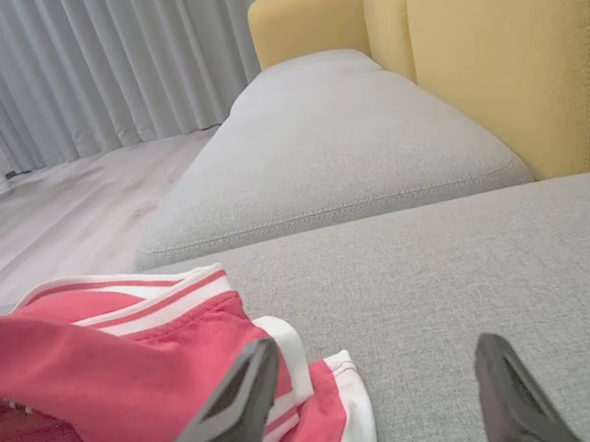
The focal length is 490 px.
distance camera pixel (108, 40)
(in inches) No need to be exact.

around 147 inches

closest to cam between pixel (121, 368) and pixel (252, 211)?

pixel (121, 368)

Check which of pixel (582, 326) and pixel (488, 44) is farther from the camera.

pixel (488, 44)

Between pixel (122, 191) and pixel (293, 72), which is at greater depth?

pixel (122, 191)

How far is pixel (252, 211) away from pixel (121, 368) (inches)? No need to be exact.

around 19 inches

